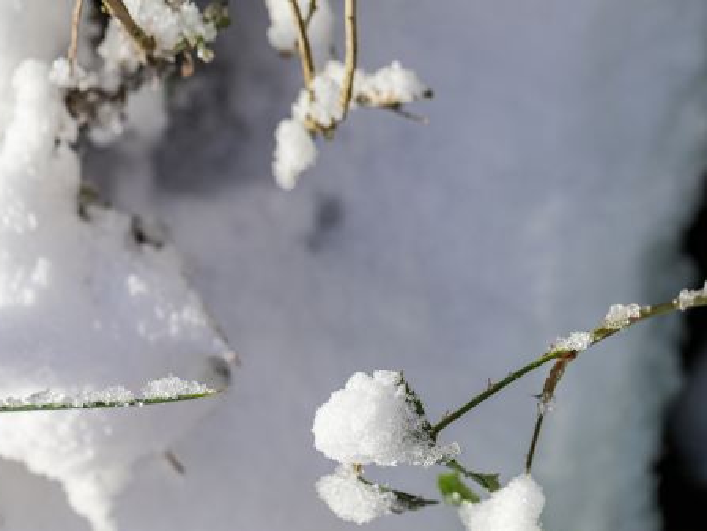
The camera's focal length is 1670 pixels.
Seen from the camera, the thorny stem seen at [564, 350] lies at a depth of 386 millimeters.
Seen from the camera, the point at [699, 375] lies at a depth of 560 millimeters.
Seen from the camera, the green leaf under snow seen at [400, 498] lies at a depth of 401 millimeters.
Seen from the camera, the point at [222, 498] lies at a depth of 488 millimeters.
